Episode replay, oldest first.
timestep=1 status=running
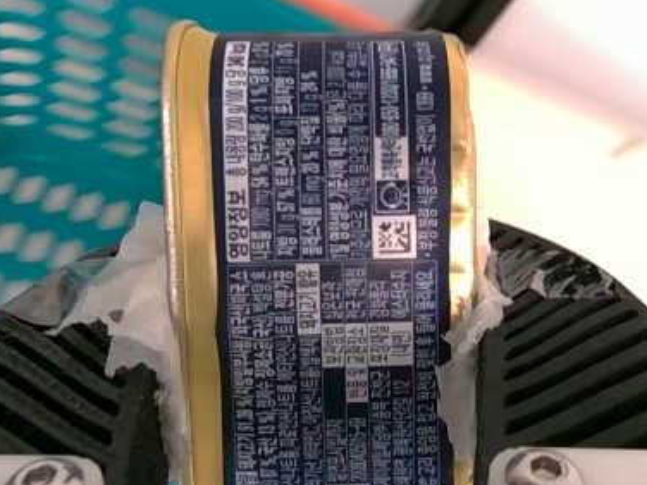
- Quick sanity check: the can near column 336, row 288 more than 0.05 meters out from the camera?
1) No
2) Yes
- 2
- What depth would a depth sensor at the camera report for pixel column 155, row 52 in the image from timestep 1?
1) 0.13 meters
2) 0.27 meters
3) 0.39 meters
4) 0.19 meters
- 3
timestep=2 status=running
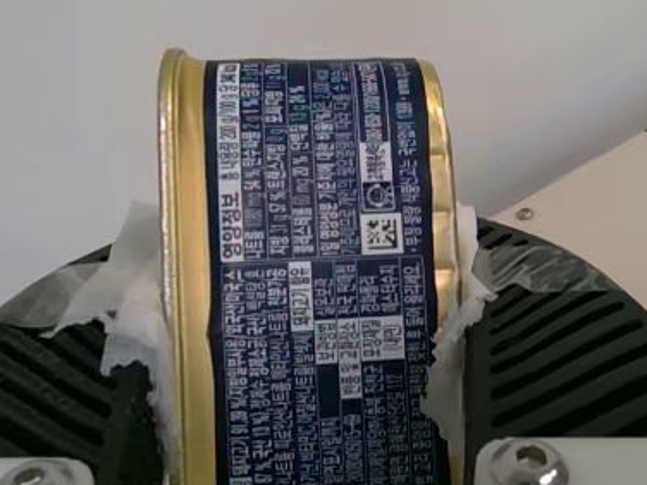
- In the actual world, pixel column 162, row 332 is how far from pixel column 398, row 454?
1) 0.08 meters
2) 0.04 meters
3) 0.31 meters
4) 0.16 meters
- 2
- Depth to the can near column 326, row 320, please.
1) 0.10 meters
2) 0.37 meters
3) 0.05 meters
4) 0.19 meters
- 1
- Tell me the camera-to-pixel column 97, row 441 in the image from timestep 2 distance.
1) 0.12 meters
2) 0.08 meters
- 2
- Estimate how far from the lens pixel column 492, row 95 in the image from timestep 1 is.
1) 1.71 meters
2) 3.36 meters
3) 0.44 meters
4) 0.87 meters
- 3
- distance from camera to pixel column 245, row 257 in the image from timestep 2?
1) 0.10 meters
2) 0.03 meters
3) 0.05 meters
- 1
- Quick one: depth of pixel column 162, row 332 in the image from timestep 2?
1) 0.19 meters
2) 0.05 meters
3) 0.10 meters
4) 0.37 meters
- 3
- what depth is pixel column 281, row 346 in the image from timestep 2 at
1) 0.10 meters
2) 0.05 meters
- 1
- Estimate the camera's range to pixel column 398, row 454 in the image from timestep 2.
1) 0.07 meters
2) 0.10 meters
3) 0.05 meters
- 2
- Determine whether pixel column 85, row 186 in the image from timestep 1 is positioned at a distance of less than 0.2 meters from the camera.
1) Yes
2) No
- 2
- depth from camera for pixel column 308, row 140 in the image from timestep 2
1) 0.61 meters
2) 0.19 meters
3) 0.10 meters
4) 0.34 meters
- 3
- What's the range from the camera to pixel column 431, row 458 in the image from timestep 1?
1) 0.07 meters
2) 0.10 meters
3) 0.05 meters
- 2
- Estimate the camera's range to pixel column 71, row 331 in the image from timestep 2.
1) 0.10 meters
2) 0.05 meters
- 1
